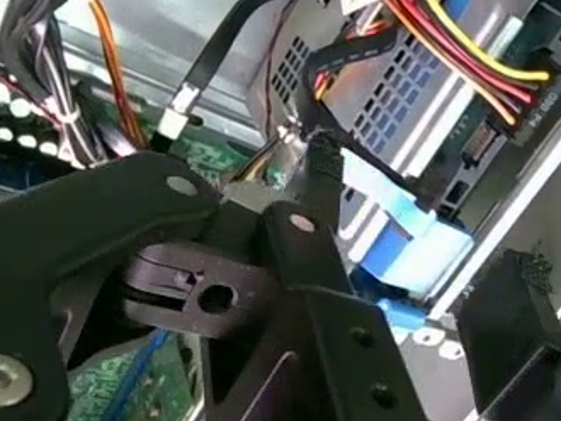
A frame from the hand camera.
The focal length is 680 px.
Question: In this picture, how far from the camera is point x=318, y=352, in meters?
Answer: That's 0.082 meters.

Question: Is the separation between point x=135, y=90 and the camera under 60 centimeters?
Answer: Yes.

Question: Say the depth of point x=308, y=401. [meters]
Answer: Maybe 0.082 meters.

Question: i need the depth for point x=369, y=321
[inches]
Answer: Estimated at 3.6 inches.

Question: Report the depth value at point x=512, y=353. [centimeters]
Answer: It's 12.4 centimeters away.

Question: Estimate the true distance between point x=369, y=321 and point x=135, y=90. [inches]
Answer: Roughly 9.9 inches.

